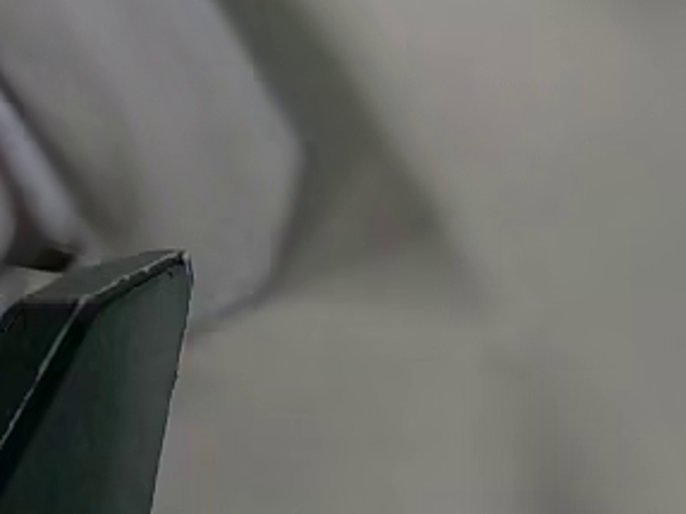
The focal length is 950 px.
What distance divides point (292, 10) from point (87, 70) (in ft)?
0.161

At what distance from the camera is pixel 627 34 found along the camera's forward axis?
0.220m

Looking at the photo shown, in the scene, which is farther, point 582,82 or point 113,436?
point 582,82

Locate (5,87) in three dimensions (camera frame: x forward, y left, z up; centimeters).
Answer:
(20.9, 7.4, 3.8)

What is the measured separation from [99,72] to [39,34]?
0.70 inches

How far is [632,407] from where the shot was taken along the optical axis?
188mm

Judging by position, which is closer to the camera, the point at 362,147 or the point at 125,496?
the point at 125,496

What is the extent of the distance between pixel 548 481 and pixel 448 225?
0.056 m

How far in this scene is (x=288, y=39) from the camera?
21.8cm

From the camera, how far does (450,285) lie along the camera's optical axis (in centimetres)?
19.6

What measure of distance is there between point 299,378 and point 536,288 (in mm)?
53

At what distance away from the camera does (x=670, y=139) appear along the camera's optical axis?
0.209m

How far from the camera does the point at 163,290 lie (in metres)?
0.099

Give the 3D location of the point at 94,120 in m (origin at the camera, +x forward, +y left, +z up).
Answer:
(0.207, 0.054, 0.030)

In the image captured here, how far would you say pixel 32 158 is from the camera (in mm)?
203

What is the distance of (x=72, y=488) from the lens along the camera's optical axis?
75mm

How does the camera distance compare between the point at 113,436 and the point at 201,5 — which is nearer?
the point at 113,436

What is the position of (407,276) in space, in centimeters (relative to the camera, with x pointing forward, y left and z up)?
(19.7, -1.4, -0.4)

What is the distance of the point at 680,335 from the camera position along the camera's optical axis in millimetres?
194

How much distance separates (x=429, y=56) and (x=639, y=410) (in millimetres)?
92

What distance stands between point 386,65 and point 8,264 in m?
0.093
